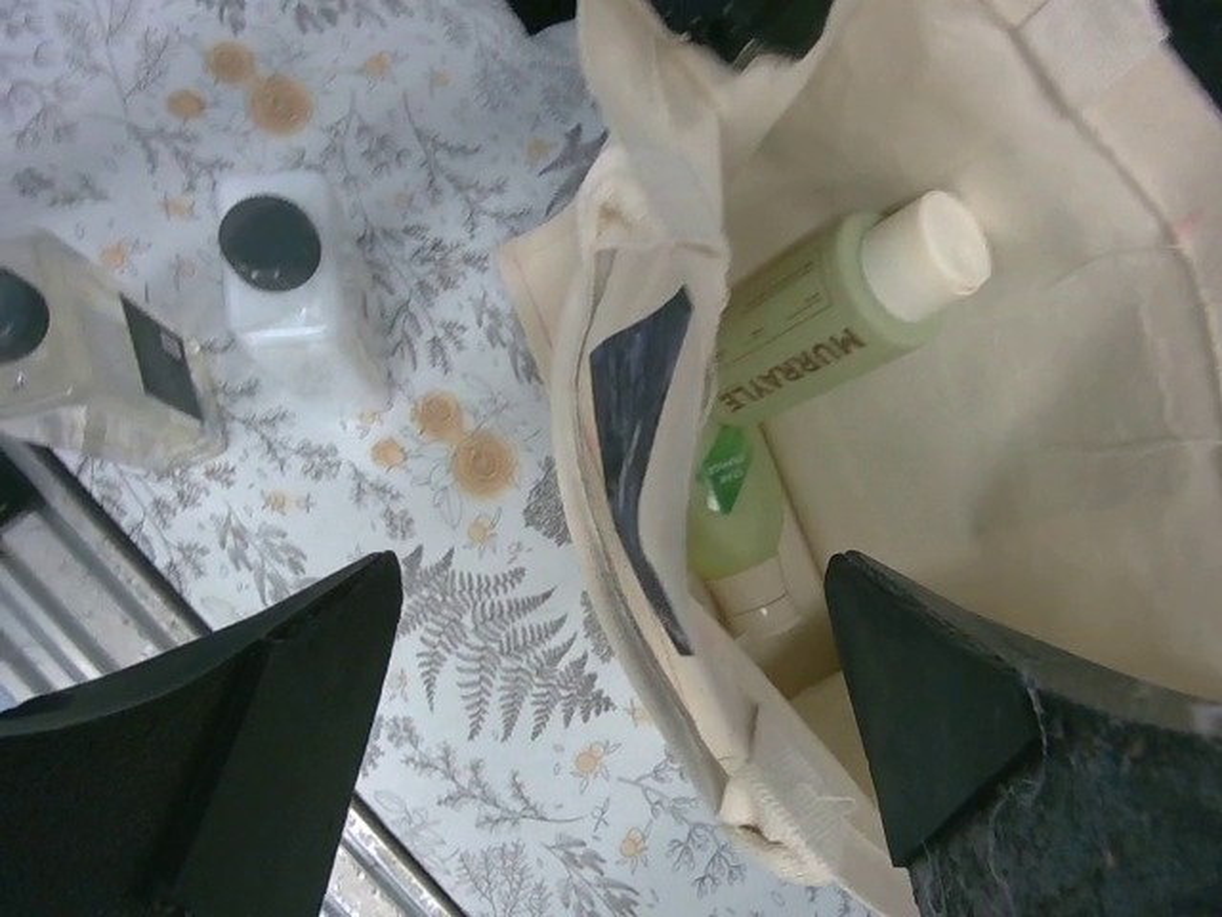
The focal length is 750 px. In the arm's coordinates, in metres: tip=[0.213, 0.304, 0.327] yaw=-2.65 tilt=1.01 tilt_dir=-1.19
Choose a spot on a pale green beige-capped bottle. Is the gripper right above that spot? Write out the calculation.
Pale green beige-capped bottle: at (846, 300)
Where the gripper would land: (533, 563)
Gap right in the image ≈ 0.134 m
Gap up in the image ≈ 0.119 m
Image right, in the arm's axes = (cos(yaw), sin(yaw)) = (cos(-2.65), sin(-2.65)) = (-0.882, -0.472)
Image up, in the arm's axes = (-sin(yaw), cos(yaw)) = (0.472, -0.882)
Move = gap right × image right + gap up × image up = 0.134 × (-0.882, -0.472) + 0.119 × (0.472, -0.882) = (-0.062, -0.168) m
Target = tip + move = (0.213, 0.304) + (-0.062, -0.168) = (0.151, 0.136) m
Distance to move = √((-0.062)² + (-0.168)²) = 0.179 m
Lined up (within 0.02 m)? 0.179 ≥ 0.02, so no
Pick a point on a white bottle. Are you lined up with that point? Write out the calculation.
White bottle: at (298, 304)
Where the gripper would land: (533, 563)
Gap right in the image ≈ -0.103 m
Gap up in the image ≈ 0.103 m
Image right, in the arm's axes = (cos(yaw), sin(yaw)) = (cos(-2.65), sin(-2.65)) = (-0.882, -0.472)
Image up, in the arm's axes = (-sin(yaw), cos(yaw)) = (0.472, -0.882)
Move = gap right × image right + gap up × image up = -0.103 × (-0.882, -0.472) + 0.103 × (0.472, -0.882) = (0.139, -0.042) m
Target = tip + move = (0.213, 0.304) + (0.139, -0.042) = (0.352, 0.262) m
Distance to move = √(0.139² + (-0.042)²) = 0.145 m
Lined up (within 0.02 m)? 0.145 ≥ 0.02, so no
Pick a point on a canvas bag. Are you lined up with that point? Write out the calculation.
Canvas bag: at (1024, 463)
Where the gripper would land: (533, 563)
Gap right in the image ≈ 0.232 m
Gap up in the image ≈ 0.047 m
Image right, in the arm's axes = (cos(yaw), sin(yaw)) = (cos(-2.65), sin(-2.65)) = (-0.882, -0.472)
Image up, in the arm's axes = (-sin(yaw), cos(yaw)) = (0.472, -0.882)
Move = gap right × image right + gap up × image up = 0.232 × (-0.882, -0.472) + 0.047 × (0.472, -0.882) = (-0.182, -0.151) m
Target = tip + move = (0.213, 0.304) + (-0.182, -0.151) = (0.031, 0.153) m
Distance to move = √((-0.182)² + (-0.151)²) = 0.236 m
Lined up (within 0.02 m)? 0.236 ≥ 0.02, so no
